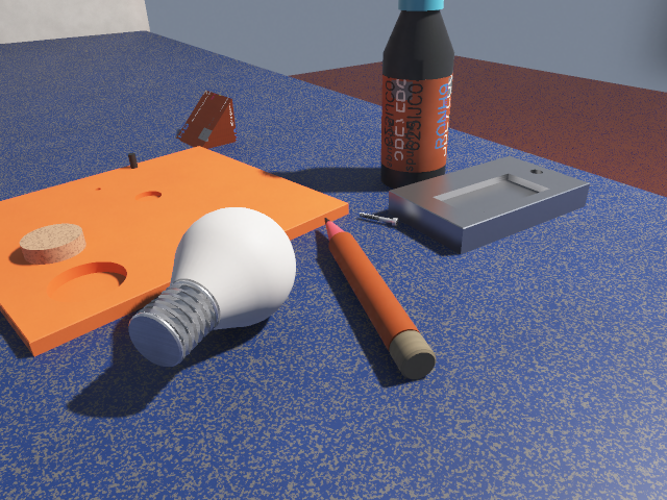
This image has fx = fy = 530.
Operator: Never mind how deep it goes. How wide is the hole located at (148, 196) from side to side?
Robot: 2 cm.
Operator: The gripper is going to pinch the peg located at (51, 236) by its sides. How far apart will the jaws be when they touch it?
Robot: 3 cm.
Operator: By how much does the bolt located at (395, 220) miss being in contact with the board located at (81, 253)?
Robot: 1 cm.
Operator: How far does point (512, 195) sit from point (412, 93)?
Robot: 10 cm.
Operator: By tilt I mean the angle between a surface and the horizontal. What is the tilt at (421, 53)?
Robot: 67 degrees.
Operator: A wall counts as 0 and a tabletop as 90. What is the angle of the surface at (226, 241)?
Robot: 54 degrees.
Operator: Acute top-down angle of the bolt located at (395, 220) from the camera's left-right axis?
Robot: 30 degrees.
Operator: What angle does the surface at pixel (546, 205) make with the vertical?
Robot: 1 degree.
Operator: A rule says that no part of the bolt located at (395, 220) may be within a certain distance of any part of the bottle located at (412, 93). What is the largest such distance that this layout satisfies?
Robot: 5 cm.
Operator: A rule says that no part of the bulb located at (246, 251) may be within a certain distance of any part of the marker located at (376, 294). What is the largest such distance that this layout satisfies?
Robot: 3 cm.
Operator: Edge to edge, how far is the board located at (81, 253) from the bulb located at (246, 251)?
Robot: 2 cm.
